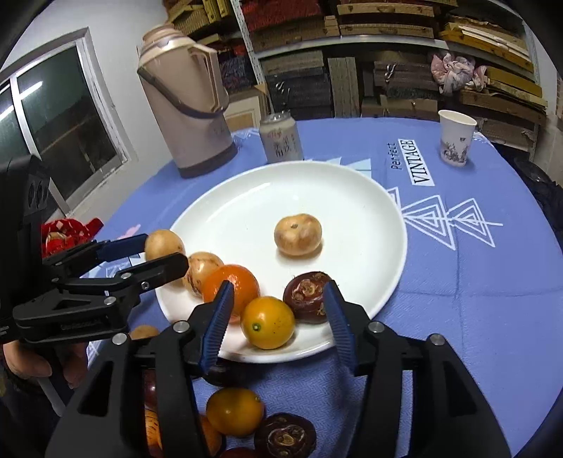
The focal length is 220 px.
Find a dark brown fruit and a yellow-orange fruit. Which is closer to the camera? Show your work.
Dark brown fruit: at (310, 296), depth ≈ 14.9 cm
Yellow-orange fruit: at (267, 322), depth ≈ 12.4 cm
Compare the depths: 12.4 < 14.9
Closer: yellow-orange fruit
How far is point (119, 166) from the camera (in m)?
1.11
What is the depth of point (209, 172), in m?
0.45
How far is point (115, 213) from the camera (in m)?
0.44
